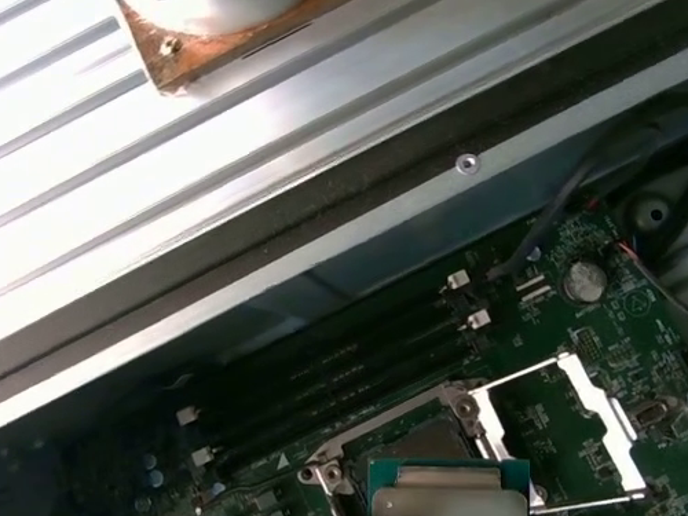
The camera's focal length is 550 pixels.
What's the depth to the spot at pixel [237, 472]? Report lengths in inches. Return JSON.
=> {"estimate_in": 10.1}
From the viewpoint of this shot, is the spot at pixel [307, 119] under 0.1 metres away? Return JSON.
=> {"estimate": false}
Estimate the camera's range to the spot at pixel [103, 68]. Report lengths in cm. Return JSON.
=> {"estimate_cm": 29.5}
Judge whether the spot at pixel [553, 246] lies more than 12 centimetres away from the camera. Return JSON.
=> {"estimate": true}
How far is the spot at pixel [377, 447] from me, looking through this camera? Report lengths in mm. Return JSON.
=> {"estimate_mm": 248}
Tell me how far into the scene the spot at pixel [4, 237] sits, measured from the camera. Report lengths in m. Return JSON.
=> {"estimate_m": 0.292}
